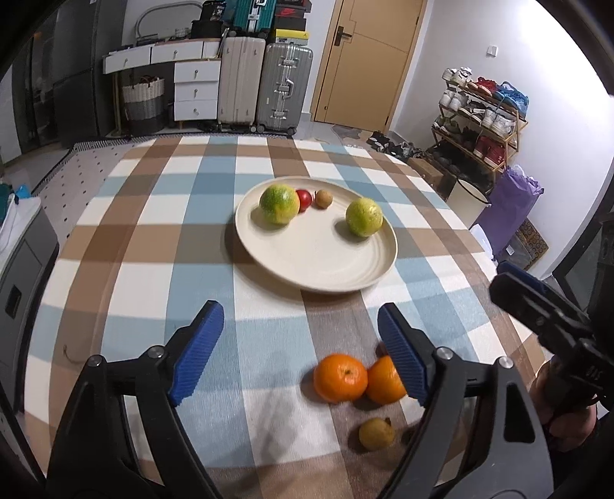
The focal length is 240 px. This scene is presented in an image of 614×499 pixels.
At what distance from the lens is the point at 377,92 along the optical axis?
7.198ft

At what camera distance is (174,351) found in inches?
2.73

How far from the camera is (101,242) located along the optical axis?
216 millimetres

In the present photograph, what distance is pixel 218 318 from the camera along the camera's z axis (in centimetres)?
10.8

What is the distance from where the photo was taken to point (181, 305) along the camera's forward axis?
19.5 cm

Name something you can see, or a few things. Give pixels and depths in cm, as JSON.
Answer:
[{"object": "shoe rack", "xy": [479, 114], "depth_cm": 108.5}, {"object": "green-yellow citrus", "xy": [279, 203], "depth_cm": 26.4}, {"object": "small brown fruit", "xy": [376, 433], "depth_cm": 12.2}, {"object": "small red fruit", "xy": [304, 199], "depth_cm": 31.1}, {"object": "yellow citrus", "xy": [363, 216], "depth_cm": 27.9}, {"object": "cream plate", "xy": [326, 270], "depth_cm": 25.8}]

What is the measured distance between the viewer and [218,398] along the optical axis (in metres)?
0.144

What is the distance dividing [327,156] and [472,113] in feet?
4.783

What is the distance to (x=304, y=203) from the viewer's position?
0.311 metres

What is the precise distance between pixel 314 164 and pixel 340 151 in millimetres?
128

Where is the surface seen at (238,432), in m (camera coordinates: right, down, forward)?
(-0.046, 0.142, 0.128)

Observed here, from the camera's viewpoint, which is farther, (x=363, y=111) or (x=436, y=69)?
(x=363, y=111)

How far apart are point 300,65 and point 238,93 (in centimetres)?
51.9

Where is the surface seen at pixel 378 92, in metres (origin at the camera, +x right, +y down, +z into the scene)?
(0.885, -1.679, 2.190)

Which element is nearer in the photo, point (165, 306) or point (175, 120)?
point (165, 306)

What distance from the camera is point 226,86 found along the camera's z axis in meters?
1.455

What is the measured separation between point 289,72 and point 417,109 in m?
1.535

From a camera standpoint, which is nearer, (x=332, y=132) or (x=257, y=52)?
(x=257, y=52)
